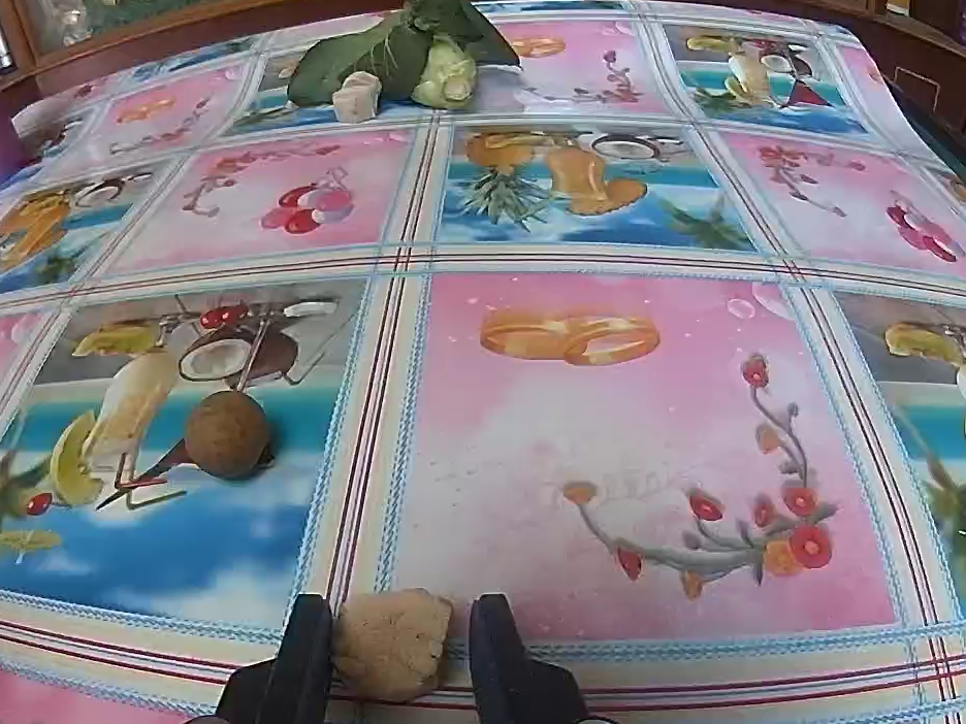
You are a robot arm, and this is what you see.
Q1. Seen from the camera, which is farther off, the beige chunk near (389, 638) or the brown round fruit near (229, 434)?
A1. the brown round fruit

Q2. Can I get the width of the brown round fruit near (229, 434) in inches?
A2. 0.8 in

